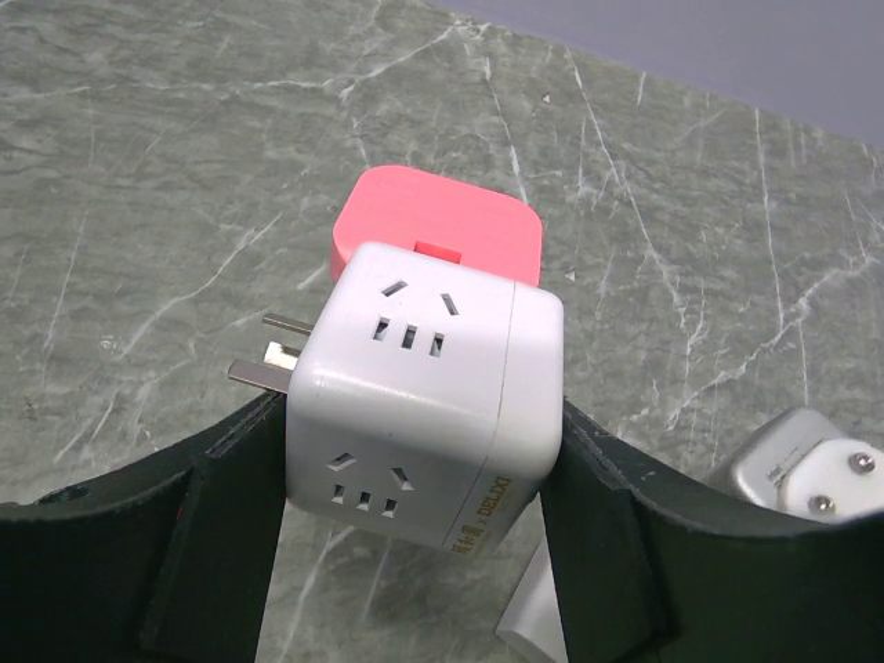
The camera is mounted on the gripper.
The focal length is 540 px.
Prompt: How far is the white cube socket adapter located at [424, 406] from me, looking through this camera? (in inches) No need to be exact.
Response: 4 inches

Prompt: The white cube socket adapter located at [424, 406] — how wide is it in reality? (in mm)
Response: 55 millimetres

